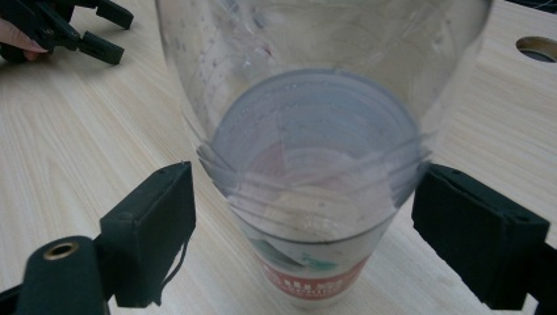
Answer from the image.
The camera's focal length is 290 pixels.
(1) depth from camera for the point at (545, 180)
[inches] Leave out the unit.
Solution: 8.3
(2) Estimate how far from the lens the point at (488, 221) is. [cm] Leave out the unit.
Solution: 6.8
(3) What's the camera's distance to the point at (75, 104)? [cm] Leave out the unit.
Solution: 29.6
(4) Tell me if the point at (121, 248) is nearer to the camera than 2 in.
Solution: no
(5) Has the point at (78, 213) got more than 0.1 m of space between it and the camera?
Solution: yes
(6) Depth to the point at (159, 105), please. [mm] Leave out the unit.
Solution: 287
